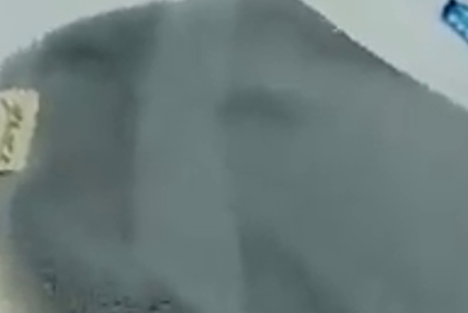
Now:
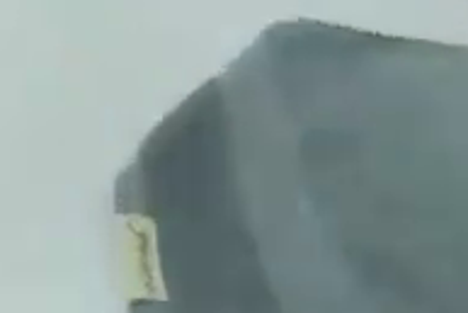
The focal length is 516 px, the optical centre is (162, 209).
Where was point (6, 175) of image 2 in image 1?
out of view
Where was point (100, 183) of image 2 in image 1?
out of view
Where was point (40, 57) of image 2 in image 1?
out of view
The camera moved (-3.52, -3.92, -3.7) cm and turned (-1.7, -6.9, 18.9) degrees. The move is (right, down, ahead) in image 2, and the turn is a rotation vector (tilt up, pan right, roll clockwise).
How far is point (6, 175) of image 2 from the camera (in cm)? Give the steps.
Same point in image 1: out of view, so can't triangulate
Depth ≈ 25.6 cm
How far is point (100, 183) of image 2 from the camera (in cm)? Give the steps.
Same point in image 1: out of view, so can't triangulate
Depth ≈ 25.5 cm
